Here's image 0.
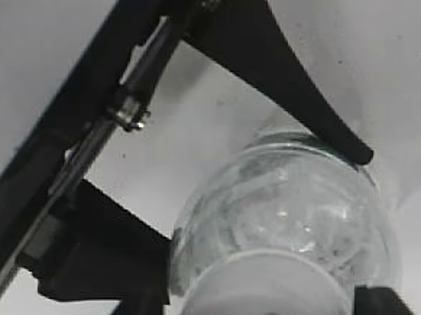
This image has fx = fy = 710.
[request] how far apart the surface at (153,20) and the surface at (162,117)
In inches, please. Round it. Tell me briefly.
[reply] approx 4in
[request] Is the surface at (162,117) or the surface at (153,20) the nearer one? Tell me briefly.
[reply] Pretty sure it's the surface at (153,20).
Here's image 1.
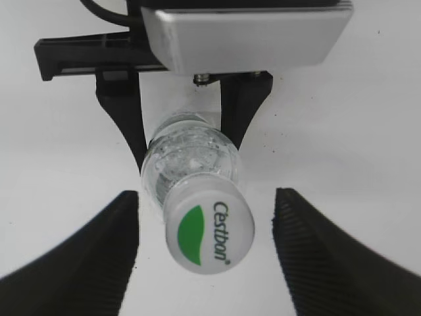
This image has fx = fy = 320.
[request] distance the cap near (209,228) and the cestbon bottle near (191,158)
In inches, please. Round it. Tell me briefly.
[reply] Around 2in, point to point.
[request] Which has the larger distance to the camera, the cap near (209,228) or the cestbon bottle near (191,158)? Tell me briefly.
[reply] The cestbon bottle, it's more distant.
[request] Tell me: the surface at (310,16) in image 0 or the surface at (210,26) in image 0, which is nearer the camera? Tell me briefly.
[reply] It's the surface at (210,26) in image 0.
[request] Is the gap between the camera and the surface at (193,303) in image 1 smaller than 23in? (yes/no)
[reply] Yes
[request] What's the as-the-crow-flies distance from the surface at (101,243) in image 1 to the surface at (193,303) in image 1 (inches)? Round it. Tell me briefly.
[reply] Roughly 10in in a straight line.
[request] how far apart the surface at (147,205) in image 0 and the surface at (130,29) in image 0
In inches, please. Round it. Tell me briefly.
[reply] About 5in.
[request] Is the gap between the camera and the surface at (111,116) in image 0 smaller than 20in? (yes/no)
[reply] Yes
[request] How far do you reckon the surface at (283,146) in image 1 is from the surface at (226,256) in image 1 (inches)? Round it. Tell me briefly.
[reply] Approximately 8in.
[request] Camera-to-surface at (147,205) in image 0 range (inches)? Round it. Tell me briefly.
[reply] 12in from the camera.
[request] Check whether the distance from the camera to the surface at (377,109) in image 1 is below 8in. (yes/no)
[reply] No
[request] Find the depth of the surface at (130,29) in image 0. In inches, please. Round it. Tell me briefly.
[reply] The camera is 7in from the surface at (130,29) in image 0.
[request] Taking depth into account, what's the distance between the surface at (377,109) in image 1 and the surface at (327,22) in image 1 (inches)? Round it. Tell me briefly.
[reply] approx 8in
